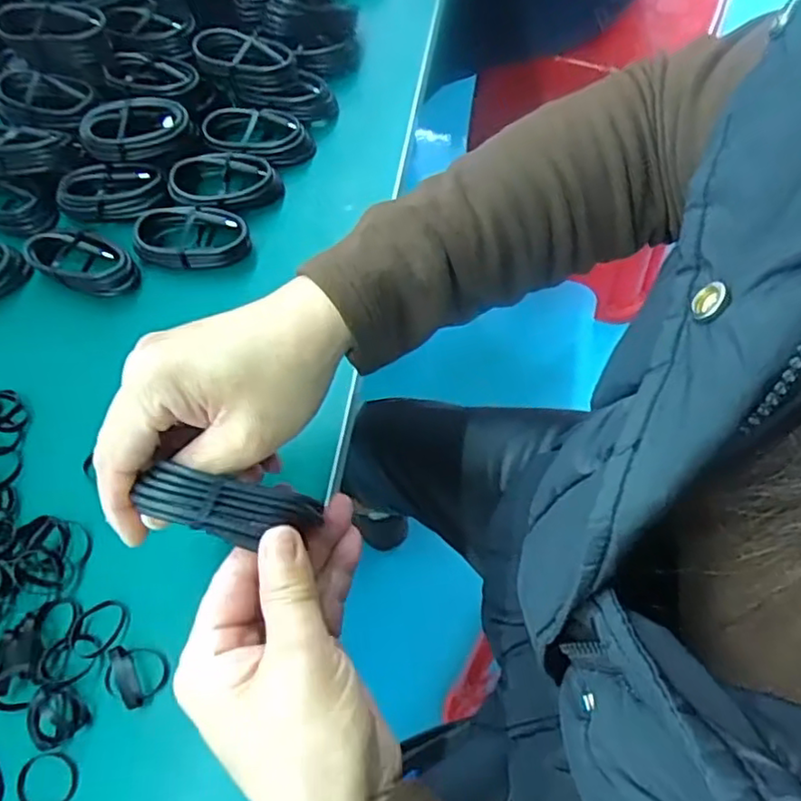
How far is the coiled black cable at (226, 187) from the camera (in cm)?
43.2
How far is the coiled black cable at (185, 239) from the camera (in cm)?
41.8
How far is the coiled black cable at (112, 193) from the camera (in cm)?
43.7
